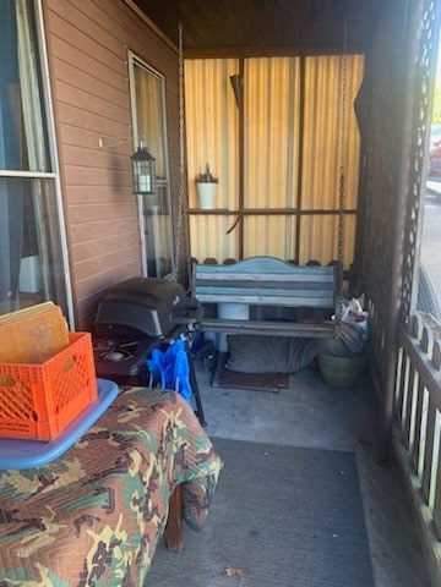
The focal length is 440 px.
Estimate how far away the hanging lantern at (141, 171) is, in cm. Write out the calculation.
Endpoints: (141, 140), (145, 195)
Physical size ≈ 33.9 cm
Apparent size = sqrt((145 - 141)^2 + (195 - 140)^2) = 55 px
Distance from the camera = focal length * physical size / apparent size = 440 * 33.9 / 55 = 271.2 cm
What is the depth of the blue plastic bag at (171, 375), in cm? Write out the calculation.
Endpoints: (179, 338), (190, 403)
Physical size ≈ 32.5 cm
Apparent size = sqrt((190 - 179)^2 + (403 - 338)^2) = 66 px
Distance from the camera = focal length * physical size / apparent size = 440 * 32.5 / 66 = 216.7 cm
